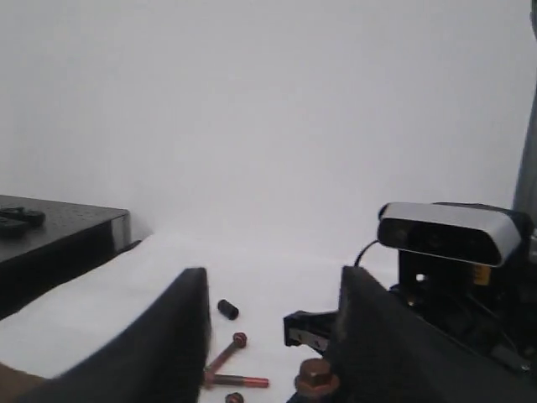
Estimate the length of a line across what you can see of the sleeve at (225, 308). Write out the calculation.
True span ≈ 3.9 cm
Edges: (217, 302), (237, 317)
Span in pixels = √((237 − 217)² + (317 − 302)²) = 25 px
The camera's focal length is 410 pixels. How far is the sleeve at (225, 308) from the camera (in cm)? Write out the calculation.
Distance = focal length × true span ÷ span in pixels = 410 × 3.9 ÷ 25 = 64.0 cm
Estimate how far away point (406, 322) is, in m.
0.085
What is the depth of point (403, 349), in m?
0.075
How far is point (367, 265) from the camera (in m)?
0.836
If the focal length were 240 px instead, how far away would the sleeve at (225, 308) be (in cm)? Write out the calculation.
Distance = focal length × true span ÷ span in pixels = 240 × 3.9 ÷ 25 = 37.4 cm
